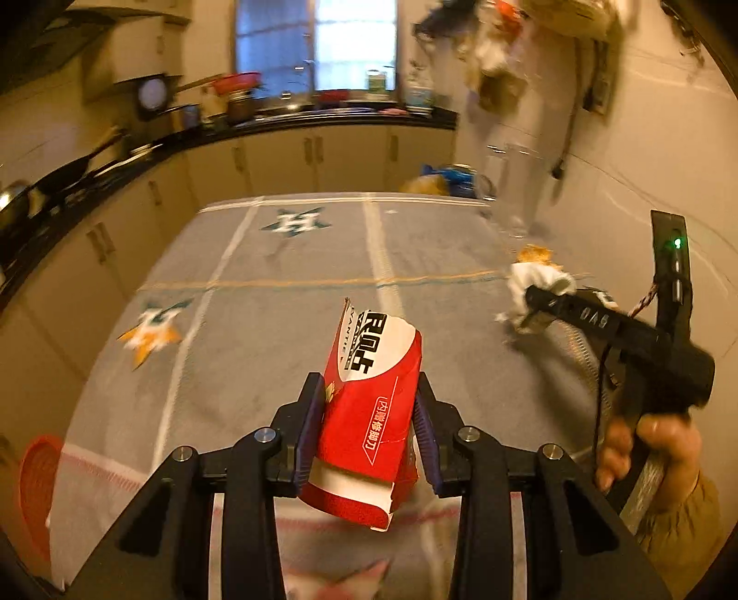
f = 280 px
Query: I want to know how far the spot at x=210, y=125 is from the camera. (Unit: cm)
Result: 116.0
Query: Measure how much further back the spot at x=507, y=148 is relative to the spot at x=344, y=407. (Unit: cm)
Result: 26.5
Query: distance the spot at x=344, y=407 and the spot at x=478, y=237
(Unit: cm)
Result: 39.1
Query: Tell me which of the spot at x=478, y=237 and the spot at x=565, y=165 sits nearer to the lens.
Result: spot at x=478, y=237
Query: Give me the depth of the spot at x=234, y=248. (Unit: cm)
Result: 37.3
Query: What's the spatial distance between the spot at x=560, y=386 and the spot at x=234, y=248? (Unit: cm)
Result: 43.8
